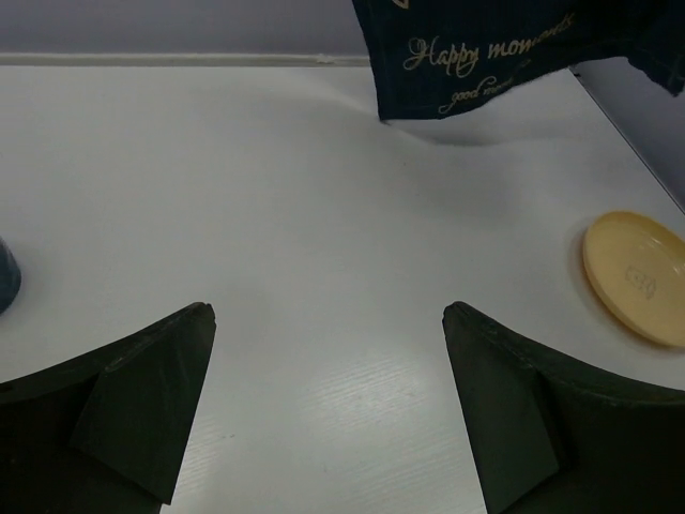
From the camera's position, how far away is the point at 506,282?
49.2 cm

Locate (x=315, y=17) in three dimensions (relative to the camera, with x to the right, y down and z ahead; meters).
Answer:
(-0.042, -0.340, 0.576)

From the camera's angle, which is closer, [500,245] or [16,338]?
[16,338]

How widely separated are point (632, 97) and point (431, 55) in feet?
1.763

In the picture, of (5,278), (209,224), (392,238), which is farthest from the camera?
(392,238)

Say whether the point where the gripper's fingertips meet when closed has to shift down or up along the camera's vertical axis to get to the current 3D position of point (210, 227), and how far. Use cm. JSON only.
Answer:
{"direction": "up", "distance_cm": 5.3}

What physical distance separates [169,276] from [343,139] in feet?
0.916

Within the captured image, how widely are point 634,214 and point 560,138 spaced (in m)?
0.169

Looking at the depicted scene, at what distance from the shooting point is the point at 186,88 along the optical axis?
51.8 centimetres

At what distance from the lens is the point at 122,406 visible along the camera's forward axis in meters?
0.090

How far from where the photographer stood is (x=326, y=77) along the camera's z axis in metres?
0.597

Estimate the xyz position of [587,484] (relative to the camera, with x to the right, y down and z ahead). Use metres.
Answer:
(0.039, 0.036, 0.067)

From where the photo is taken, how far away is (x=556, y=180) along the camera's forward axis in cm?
61.3

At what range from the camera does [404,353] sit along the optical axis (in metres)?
0.414

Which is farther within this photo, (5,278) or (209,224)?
(209,224)

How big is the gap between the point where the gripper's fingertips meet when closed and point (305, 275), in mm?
280

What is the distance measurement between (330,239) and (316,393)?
165mm

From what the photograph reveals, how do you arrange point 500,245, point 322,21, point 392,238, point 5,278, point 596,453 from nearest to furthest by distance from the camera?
point 596,453, point 5,278, point 392,238, point 500,245, point 322,21

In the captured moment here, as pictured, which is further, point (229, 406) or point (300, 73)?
point (300, 73)

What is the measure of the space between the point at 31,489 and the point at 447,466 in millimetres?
366

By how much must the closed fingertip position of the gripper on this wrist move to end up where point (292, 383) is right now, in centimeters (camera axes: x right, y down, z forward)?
(-4.1, 9.1, 22.3)

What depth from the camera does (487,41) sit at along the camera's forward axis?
427mm

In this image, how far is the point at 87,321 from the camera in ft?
1.162

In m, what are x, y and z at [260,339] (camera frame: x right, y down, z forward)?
(-0.078, 0.070, 0.384)

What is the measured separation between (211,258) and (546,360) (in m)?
0.367

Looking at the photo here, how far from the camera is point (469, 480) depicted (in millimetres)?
371

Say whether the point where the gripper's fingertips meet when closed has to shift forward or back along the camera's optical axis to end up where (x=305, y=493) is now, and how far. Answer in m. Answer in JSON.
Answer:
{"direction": "forward", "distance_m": 0.184}
